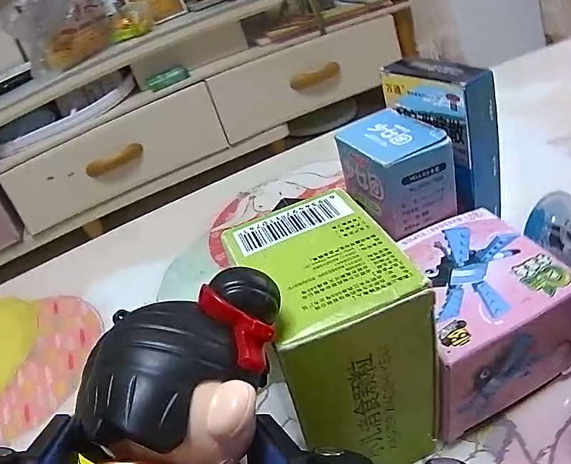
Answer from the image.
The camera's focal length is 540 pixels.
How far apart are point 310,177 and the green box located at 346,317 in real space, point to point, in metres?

0.241 metres

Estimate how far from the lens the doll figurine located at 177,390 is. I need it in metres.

0.106 metres

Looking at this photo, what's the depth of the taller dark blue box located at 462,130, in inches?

7.8 inches

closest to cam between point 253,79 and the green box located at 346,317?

The green box located at 346,317

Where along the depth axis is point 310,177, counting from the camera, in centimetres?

36.4 centimetres

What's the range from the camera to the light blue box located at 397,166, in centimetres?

19.1 centimetres

